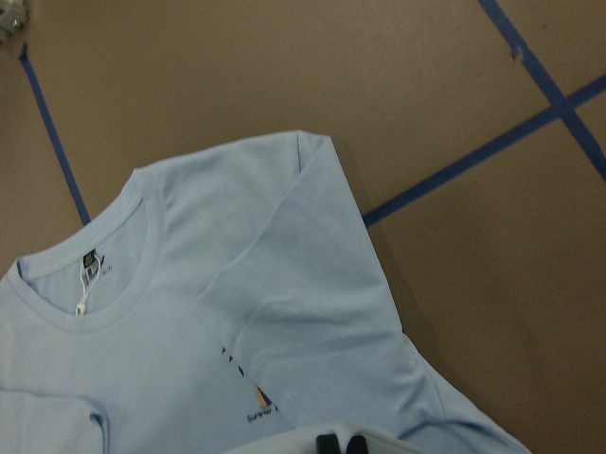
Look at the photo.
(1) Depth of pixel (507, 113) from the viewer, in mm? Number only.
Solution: 314
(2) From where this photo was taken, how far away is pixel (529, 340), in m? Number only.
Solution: 0.296
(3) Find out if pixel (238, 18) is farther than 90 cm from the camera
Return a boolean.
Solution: false
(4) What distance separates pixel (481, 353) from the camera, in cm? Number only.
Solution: 30.5
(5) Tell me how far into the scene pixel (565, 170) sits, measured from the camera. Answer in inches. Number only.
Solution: 11.8
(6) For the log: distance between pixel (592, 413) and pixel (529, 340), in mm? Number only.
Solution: 57
